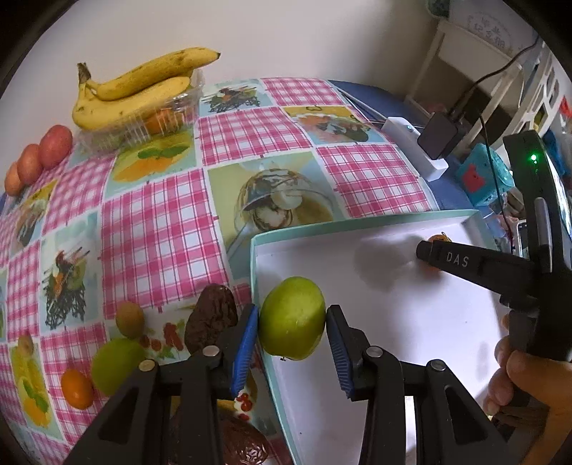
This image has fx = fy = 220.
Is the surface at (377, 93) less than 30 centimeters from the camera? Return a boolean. false
